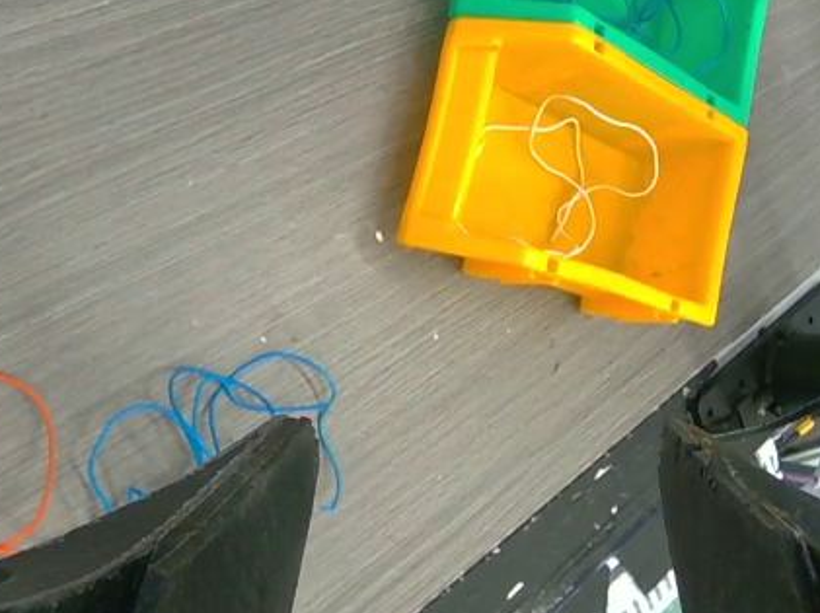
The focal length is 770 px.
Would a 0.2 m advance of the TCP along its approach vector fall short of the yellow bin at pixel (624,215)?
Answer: Yes
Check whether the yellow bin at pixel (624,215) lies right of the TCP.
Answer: Yes
